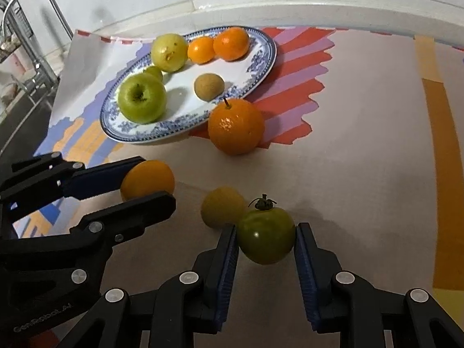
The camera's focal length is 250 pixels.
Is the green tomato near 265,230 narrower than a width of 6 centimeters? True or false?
true
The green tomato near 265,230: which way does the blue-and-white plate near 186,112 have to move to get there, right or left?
right
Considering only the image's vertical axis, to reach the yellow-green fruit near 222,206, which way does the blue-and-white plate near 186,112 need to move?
down
